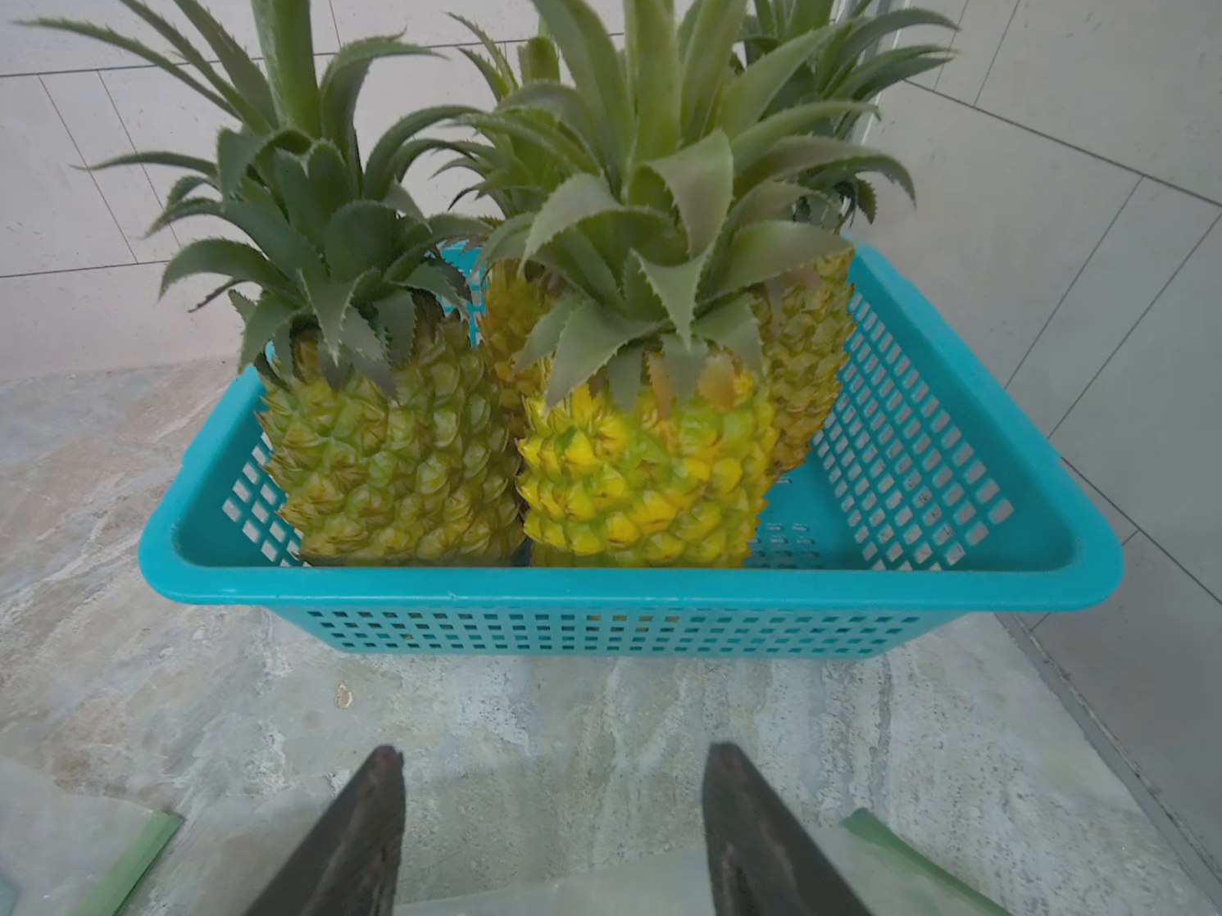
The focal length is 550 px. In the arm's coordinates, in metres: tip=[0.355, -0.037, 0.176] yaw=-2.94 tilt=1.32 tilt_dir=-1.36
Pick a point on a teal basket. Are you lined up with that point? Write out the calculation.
Teal basket: at (624, 589)
Where the gripper would land, going straight down: below the image
Gap right in the image ≈ 0.020 m
Gap up in the image ≈ 0.074 m
Image right, in the arm's axes = (cos(yaw), sin(yaw)) = (cos(-2.94), sin(-2.94)) = (-0.980, -0.200)
Image up, in the arm's axes = (-sin(yaw), cos(yaw)) = (0.200, -0.980)
Move = gap right · image right + gap up · image up = 0.020 · (-0.980, -0.200) + 0.074 · (0.200, -0.980) = (-0.005, -0.077) m
Target = tip + move = (0.355, -0.037) + (-0.005, -0.077) = (0.350, -0.114) m
Distance to move = √((-0.005)² + (-0.077)²) = 0.077 m
Lined up (within 0.02 m)? 0.077 ≥ 0.02, so no
